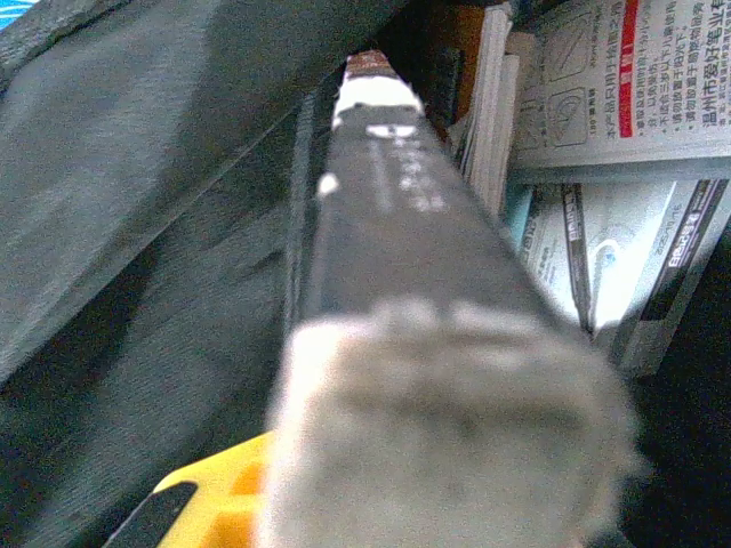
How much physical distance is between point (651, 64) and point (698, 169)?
1.69 inches

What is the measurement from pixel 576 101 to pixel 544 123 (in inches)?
0.78

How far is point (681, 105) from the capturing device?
15.8 centimetres

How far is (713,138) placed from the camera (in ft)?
0.497

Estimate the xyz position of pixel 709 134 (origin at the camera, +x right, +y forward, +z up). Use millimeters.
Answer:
(118, 152, 48)

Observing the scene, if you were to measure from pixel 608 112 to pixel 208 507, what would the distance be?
20.1 cm

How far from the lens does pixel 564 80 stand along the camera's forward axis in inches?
7.98

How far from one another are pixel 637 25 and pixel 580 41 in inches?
1.08

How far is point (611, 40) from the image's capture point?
0.179 meters

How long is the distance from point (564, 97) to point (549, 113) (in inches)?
0.41

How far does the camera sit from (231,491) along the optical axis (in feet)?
0.204

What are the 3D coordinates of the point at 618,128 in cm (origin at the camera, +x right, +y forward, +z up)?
(10.4, 18.2, 6.0)

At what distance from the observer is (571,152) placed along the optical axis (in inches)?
8.05

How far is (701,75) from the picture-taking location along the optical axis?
0.150 m

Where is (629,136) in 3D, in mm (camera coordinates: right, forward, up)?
(107, 178, 55)

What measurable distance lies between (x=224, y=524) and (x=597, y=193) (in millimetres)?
209

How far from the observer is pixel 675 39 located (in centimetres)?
15.6

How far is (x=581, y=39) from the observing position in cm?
19.2
